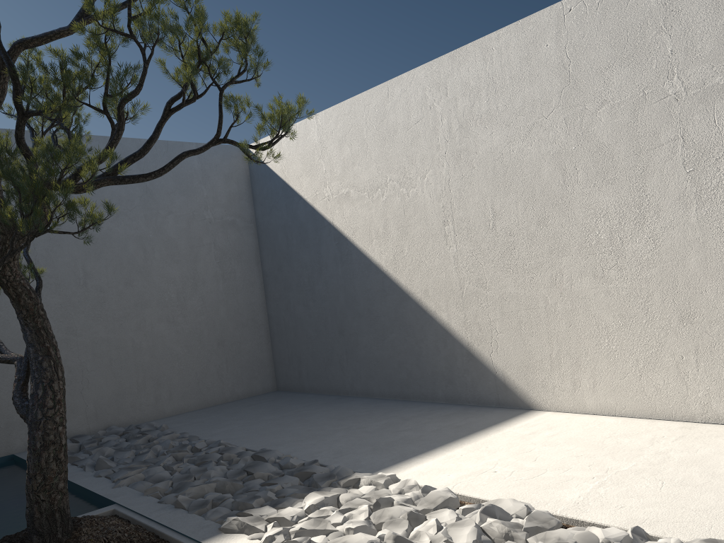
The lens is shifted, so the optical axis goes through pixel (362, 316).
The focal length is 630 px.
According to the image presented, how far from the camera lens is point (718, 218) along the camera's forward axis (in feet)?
11.7

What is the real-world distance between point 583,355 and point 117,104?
3.29 m

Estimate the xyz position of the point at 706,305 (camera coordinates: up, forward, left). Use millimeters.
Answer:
(69, 3667, -2021)

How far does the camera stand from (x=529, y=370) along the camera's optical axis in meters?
4.61

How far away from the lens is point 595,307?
417 centimetres

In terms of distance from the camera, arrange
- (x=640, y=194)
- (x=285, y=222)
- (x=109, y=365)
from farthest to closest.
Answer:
(x=285, y=222) > (x=109, y=365) > (x=640, y=194)

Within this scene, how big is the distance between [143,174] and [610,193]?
2920 mm

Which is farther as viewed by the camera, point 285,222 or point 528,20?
point 285,222

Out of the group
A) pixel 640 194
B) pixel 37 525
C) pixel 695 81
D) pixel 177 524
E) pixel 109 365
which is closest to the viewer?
pixel 37 525

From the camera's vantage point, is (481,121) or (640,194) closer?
(640,194)

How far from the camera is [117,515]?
11.2 feet

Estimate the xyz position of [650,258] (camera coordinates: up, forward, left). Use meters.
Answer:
(0.36, 3.87, -1.78)

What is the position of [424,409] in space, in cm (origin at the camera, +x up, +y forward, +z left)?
(-76, 509, -51)

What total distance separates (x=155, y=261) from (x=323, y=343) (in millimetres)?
1857

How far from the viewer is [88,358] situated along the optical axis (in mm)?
5724

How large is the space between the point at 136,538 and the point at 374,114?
13.0 feet

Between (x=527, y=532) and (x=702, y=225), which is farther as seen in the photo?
(x=702, y=225)

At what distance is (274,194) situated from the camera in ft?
21.9

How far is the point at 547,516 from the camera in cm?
258

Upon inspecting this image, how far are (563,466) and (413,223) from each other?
262 centimetres

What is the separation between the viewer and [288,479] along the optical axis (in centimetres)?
350

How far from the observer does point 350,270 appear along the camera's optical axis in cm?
592

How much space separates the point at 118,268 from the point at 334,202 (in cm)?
214
